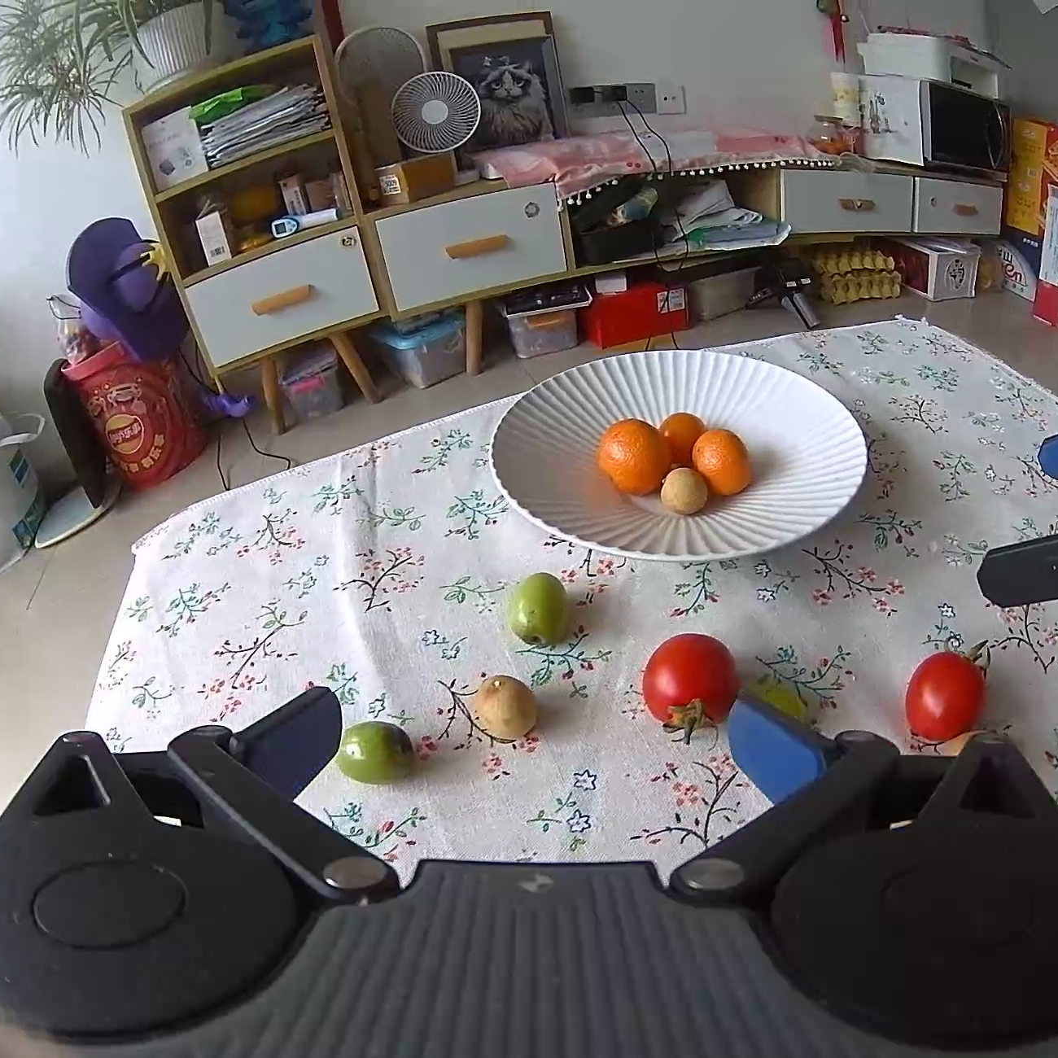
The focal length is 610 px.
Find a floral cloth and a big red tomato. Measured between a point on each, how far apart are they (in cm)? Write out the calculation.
Floral cloth: at (360, 570), depth ≈ 33.5 cm
Big red tomato: at (691, 681), depth ≈ 22.0 cm
Offset in the image plane ≈ 16.2 cm
Depth offset = 33.5 - 22.0 = 11.5 cm
Straight-line distance = √(offset in the image plane² + depth offset²) = √(16.2² + 11.5²) = 19.9 cm
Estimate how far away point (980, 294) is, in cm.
139.7
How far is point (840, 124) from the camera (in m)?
1.183
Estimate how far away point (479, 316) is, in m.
1.191
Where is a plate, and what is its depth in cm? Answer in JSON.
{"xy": [804, 442], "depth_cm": 32.2}
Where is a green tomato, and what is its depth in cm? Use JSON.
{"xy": [374, 751], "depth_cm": 22.6}
